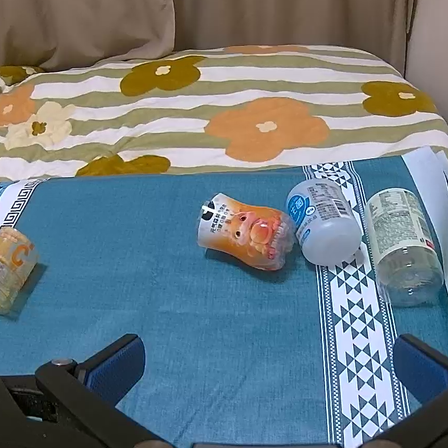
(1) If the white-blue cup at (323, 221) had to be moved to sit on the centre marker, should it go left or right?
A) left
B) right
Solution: A
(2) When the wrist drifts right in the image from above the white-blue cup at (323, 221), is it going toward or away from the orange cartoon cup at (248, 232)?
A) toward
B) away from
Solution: B
